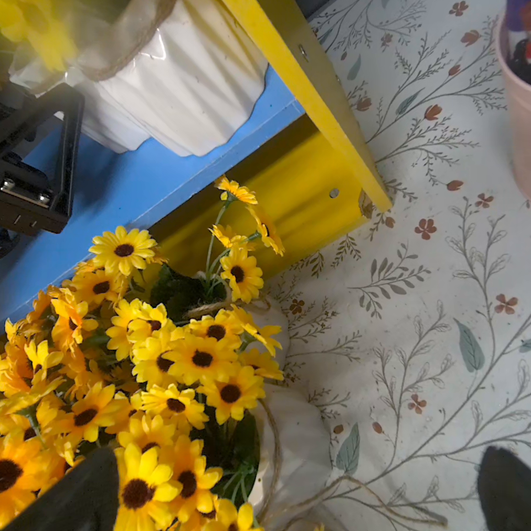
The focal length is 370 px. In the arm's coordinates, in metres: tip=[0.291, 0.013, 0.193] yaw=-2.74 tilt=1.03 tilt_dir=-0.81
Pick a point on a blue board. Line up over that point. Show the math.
Blue board: at (131, 187)
Spot straight below the gripper: (452, 463)
Error right in the picture ≈ -0.174 m
Error up in the picture ≈ 0.171 m
Picture right, in the arm's axes = (cos(yaw), sin(yaw)) = (cos(-2.74), sin(-2.74)) = (-0.920, -0.391)
Picture up, in the arm's axes = (-sin(yaw), cos(yaw)) = (0.391, -0.920)
Move = error right × picture right + error up × picture up = -0.174 × (-0.920, -0.391) + 0.171 × (0.391, -0.920) = (0.227, -0.089) m
New position = tip + move = (0.291, 0.013) + (0.227, -0.089) = (0.518, -0.076) m
Length of the move = √(0.227² + (-0.089)²) = 0.244 m
Lined up before the move (within 0.02 m)? 0.244 ≥ 0.02, so no
